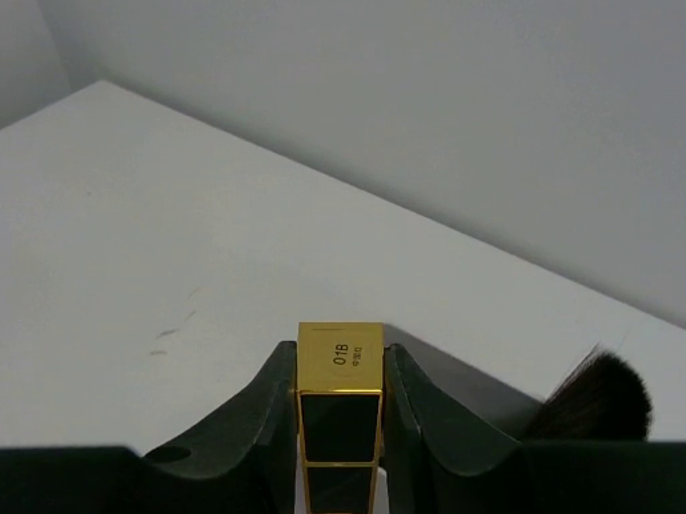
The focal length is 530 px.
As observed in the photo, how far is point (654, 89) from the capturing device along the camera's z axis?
11.87 inches

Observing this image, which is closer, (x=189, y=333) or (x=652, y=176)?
(x=652, y=176)

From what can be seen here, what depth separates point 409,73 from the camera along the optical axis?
0.397 meters

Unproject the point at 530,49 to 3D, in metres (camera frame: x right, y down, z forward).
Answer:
(0.118, -0.130, 0.332)

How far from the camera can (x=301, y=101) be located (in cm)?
48.4

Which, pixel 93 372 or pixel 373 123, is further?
pixel 373 123

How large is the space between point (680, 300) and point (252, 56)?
0.405m

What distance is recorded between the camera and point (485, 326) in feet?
1.238

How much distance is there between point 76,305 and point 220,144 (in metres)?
0.224

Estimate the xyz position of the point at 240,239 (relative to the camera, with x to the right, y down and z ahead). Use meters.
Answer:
(-0.086, -0.015, 0.445)

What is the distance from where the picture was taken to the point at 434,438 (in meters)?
0.080

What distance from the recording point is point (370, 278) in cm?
41.3

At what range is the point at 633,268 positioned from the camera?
375 millimetres

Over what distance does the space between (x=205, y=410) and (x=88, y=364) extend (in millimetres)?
94

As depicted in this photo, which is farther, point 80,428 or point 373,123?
point 373,123

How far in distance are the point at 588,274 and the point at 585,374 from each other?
0.261 m

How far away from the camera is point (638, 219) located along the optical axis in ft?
1.153

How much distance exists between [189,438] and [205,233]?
0.382 meters

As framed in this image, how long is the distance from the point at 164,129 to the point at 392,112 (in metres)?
0.267

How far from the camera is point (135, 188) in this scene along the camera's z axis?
49.4 centimetres

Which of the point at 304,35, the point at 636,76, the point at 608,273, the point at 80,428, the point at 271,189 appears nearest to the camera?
the point at 636,76

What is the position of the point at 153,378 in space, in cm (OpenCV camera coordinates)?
(-12.7, 8.2, 35.1)

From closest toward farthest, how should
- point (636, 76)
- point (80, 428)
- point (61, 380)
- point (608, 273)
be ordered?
point (636, 76), point (80, 428), point (61, 380), point (608, 273)
